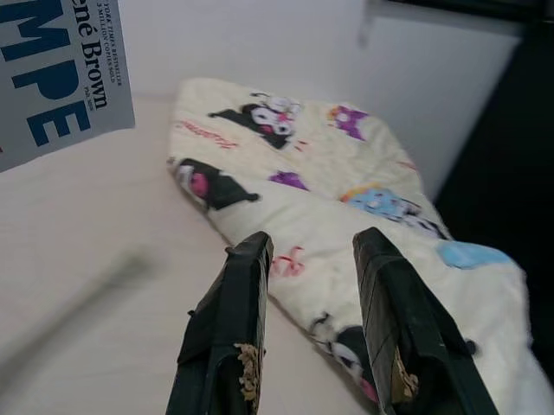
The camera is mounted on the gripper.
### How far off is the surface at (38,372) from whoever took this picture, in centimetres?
approx. 38.6 centimetres

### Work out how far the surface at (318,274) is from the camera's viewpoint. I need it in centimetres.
approx. 47.0 centimetres

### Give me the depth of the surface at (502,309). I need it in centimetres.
approx. 38.7 centimetres

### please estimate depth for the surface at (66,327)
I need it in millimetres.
approx. 430 millimetres

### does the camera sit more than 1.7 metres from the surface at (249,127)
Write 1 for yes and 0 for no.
0

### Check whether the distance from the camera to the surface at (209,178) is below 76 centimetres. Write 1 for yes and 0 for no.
1

